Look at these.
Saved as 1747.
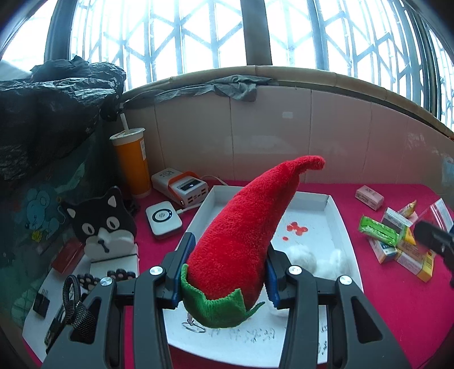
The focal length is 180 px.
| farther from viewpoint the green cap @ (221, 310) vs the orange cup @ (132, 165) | the orange cup |
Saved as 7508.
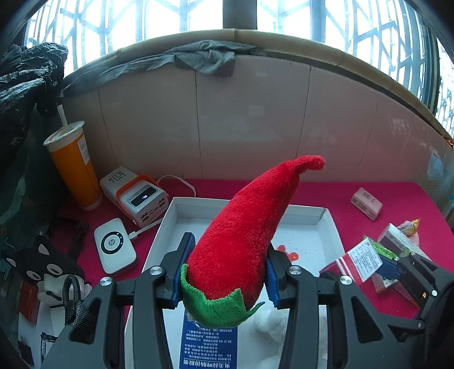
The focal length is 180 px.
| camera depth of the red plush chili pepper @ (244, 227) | 8 centimeters |
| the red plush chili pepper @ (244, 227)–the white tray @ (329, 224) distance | 21 centimeters |
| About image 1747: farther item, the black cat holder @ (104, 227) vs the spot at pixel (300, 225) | the spot at pixel (300, 225) |
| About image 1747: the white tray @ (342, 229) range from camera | 23 centimeters |
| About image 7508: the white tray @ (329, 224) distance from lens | 23 centimeters |
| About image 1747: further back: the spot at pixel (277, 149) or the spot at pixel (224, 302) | the spot at pixel (277, 149) |
